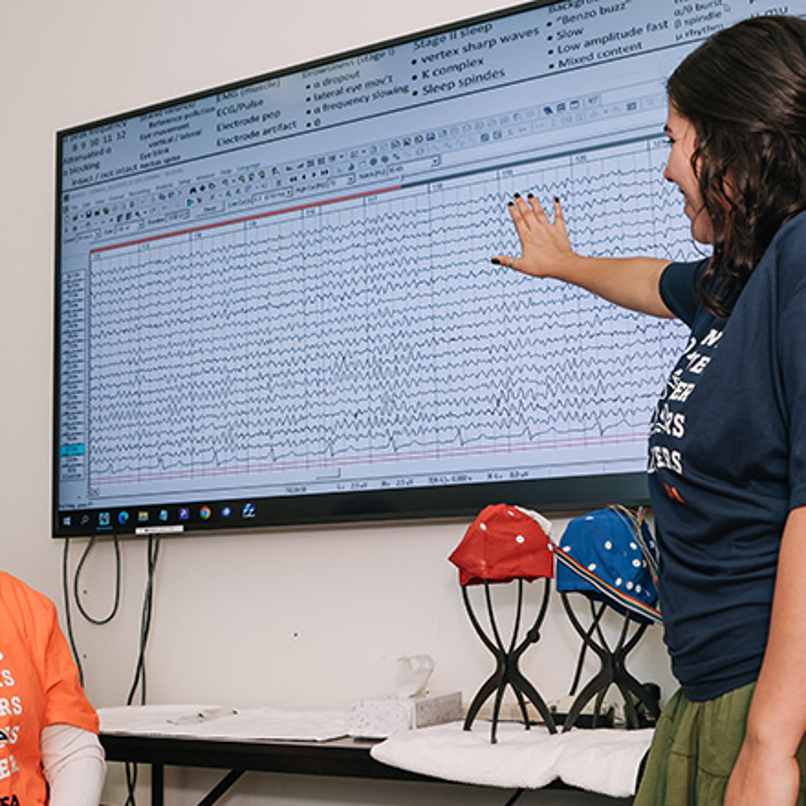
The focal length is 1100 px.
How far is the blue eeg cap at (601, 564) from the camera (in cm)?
165.9
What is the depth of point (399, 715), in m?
1.83
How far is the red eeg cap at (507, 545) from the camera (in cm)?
171.6
